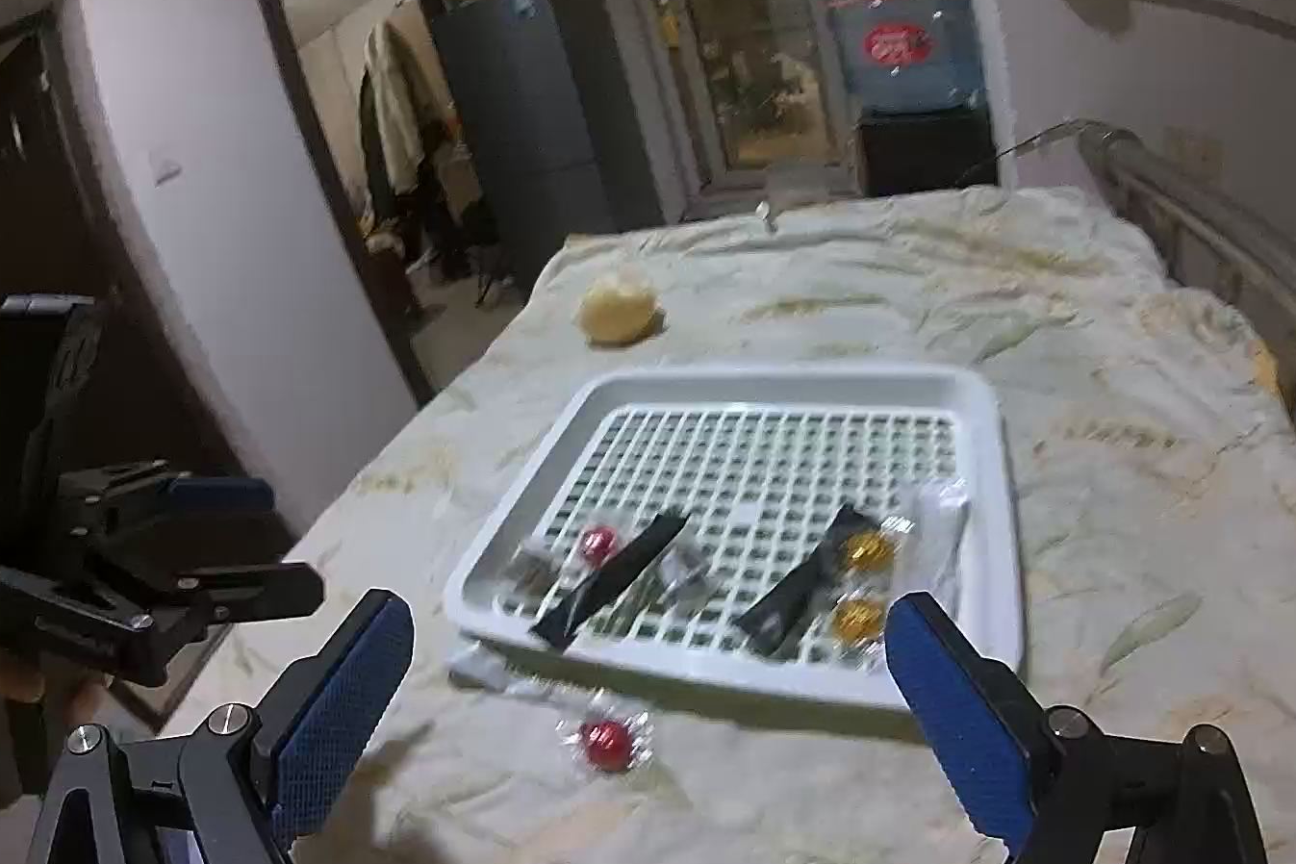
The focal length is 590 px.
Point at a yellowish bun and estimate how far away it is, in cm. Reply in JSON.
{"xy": [617, 308], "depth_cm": 58.8}
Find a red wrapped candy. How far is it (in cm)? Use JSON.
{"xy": [597, 546], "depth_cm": 34.6}
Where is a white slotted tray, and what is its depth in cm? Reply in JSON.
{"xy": [995, 460], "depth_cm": 30.7}
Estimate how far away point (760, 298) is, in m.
0.61
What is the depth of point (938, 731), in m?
0.08
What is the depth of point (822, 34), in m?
2.04
